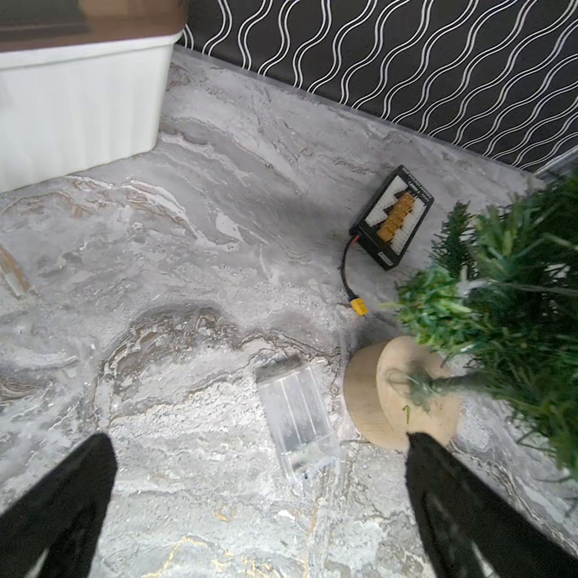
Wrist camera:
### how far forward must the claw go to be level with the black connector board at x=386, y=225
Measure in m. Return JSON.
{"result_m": 0.310}

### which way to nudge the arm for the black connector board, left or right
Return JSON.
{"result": "right"}

